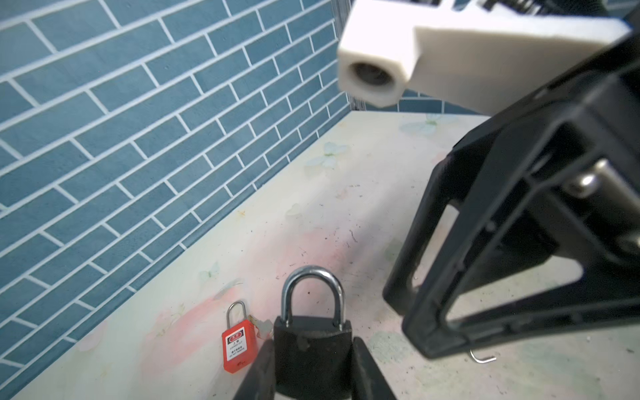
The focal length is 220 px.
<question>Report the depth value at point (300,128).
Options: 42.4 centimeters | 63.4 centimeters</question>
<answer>63.4 centimeters</answer>
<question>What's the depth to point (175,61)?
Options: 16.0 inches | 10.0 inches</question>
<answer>16.0 inches</answer>
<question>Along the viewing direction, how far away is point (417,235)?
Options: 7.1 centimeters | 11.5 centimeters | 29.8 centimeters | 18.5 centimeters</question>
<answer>11.5 centimeters</answer>
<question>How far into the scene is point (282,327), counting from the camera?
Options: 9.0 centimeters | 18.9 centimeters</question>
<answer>9.0 centimeters</answer>
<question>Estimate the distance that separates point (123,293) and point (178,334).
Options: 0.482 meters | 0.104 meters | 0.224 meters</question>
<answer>0.224 meters</answer>
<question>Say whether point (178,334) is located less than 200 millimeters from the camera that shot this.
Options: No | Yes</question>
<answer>No</answer>
